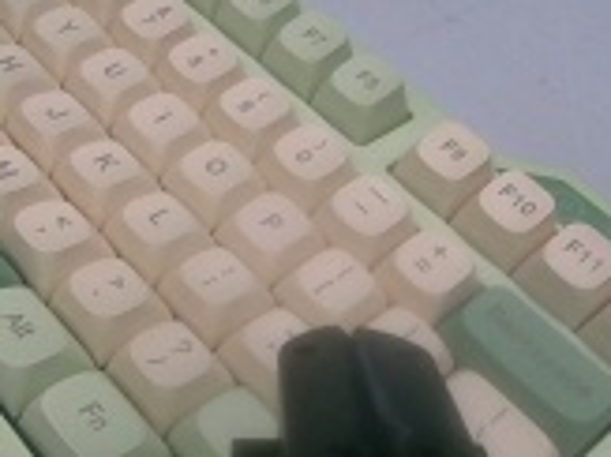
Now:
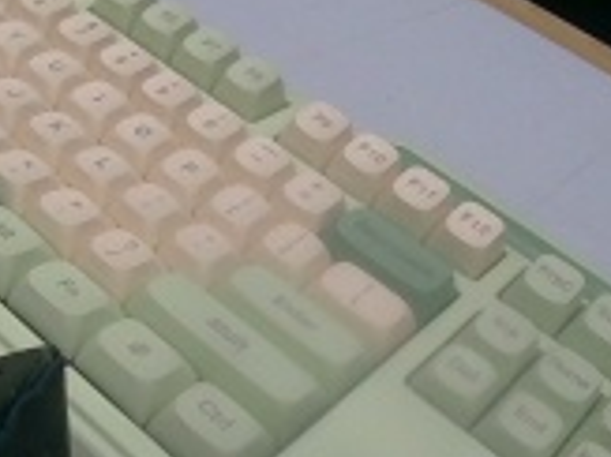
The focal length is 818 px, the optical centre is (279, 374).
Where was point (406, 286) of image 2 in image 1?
[552, 412]
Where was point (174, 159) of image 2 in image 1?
[253, 209]
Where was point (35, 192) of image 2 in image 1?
[66, 267]
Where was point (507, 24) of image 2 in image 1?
out of view
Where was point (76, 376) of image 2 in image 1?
out of view
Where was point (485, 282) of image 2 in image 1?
out of view
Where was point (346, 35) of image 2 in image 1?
out of view
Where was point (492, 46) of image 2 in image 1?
out of view
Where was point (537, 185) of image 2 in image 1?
out of view
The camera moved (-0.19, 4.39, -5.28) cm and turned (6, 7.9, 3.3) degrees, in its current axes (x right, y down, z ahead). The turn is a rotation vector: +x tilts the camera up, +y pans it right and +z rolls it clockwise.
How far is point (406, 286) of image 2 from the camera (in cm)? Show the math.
In image 1: (552, 412)
Lens distortion: small
Corrected for the turn = (552, 412) rotated by (-6, -7.9, -3.3) degrees = (437, 484)
Parallax in y = 484 - 286 = 198 px
Pixels from centre = 484 - 374 = 110 px
Depth = (focal length · move down - pixels from centre · move ahead) / parallax = (818 · 4.39 - 110 · (-5.28)) / 198 = (3591.02 - (-580.8)) / 198 = 4171.82 / 198 = 21.1 cm
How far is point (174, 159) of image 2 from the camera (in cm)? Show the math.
In image 1: (253, 209)
Lens distortion: small
Corrected for the turn = (253, 209) rotated by (-6, -7.9, -3.3) degrees = (133, 300)
Parallax in y = 300 - 159 = 141 px
Pixels from centre = 300 - 374 = -74 px
Depth = (focal length · move down - pixels from centre · move ahead) / parallax = (818 · 4.39 - (-74) · (-5.28)) / 141 = (3591.02 - 390.72) / 141 = 3200.3 / 141 = 22.7 cm
